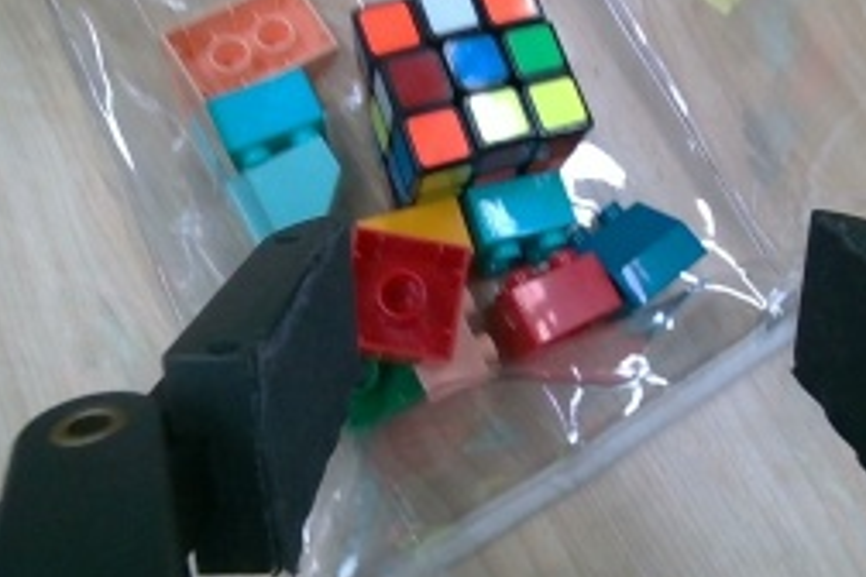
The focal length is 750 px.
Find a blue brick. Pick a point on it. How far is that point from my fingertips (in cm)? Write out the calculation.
Where the fingertips would meet: at (573, 267), depth ≈ 11.2 cm
Blue brick: at (269, 115), depth ≈ 22.9 cm
Forward = object depth - fingertip depth = 22.9 - 11.2 = 11.7 cm
Right of the fingertips ≈ -8.4 cm
Down from the fingertips ≈ -3.8 cm
Straight-line distance = √(forward² + right² + down²) = √(11.7² + (-8.4)² + (-3.8)²) = 14.9 cm
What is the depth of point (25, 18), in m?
0.256
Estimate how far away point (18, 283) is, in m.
0.229
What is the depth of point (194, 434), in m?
0.069
